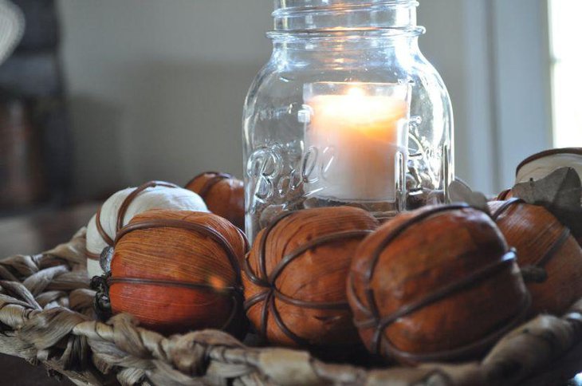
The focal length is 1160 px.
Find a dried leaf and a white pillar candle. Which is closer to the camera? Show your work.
Dried leaf: at (467, 195), depth ≈ 52.0 cm
White pillar candle: at (355, 139), depth ≈ 62.2 cm
Compare the depths: 52.0 < 62.2
Closer to the camera: dried leaf
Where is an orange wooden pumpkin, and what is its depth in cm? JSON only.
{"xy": [435, 286], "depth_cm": 47.2}
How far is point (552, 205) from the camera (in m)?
0.544
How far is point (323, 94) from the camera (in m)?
0.647
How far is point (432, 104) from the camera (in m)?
0.676
